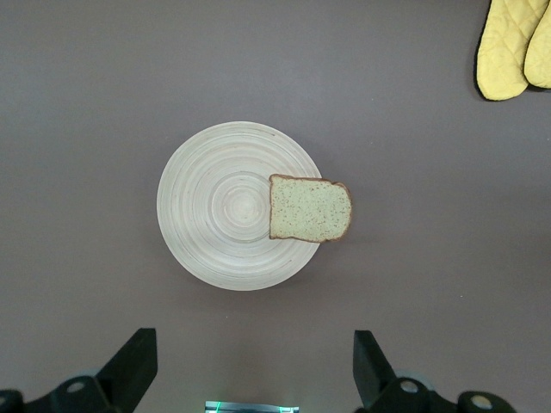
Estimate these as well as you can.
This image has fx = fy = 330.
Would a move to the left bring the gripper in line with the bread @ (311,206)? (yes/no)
No.

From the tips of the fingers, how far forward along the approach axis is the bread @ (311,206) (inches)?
Roughly 15.9 inches.

